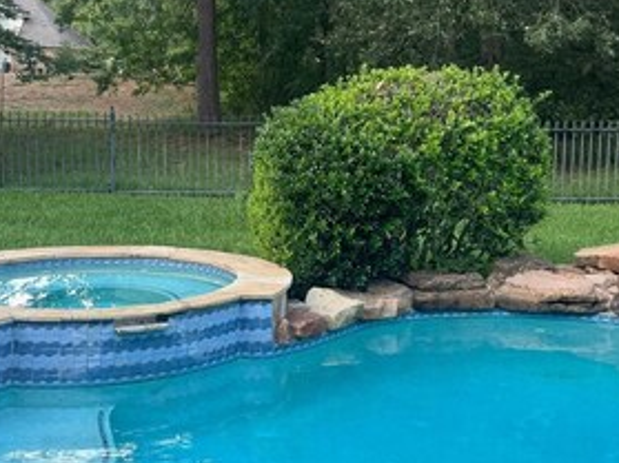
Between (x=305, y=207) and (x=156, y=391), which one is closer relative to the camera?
(x=156, y=391)

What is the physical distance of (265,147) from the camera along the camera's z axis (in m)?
8.05

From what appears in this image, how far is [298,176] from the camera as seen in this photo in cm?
769

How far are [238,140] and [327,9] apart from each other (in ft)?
23.4

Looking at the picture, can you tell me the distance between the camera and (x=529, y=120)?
8.49 meters

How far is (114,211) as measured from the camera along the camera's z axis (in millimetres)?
11921

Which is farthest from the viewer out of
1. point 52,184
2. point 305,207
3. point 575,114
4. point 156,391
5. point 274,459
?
point 575,114

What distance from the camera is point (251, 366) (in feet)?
21.8

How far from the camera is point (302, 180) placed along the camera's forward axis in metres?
7.65

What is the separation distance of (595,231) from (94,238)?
18.0 feet

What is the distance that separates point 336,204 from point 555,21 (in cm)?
839

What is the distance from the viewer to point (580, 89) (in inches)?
805

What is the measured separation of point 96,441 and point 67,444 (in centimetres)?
15

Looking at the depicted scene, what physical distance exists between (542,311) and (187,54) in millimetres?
17483

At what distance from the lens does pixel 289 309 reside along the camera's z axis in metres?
7.40

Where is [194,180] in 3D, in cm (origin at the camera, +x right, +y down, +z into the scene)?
(-169, -75, 1424)

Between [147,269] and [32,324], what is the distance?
2.31 metres

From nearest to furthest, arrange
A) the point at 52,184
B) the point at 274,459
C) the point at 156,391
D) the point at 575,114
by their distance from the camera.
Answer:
the point at 274,459, the point at 156,391, the point at 52,184, the point at 575,114

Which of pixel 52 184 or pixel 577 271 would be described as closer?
pixel 577 271

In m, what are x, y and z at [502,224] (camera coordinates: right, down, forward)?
(1.64, -0.06, 8.51)

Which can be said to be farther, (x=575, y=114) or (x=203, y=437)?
(x=575, y=114)

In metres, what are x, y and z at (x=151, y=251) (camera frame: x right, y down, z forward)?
(-1.33, 0.17, 8.25)

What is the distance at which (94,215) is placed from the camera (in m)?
11.6
